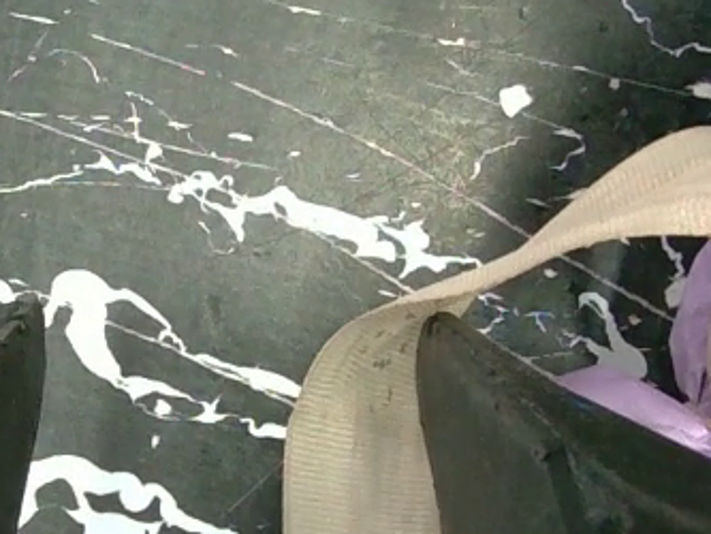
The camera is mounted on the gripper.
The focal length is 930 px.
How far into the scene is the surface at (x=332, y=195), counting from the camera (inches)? about 7.6 inches
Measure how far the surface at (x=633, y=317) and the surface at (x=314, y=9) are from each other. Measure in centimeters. about 9.0 centimeters
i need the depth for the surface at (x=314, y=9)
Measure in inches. about 7.6 inches
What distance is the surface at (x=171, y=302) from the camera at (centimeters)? about 19.6 centimeters
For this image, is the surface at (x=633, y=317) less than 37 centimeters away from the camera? yes
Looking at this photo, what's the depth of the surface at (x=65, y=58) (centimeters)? about 19.9 centimeters
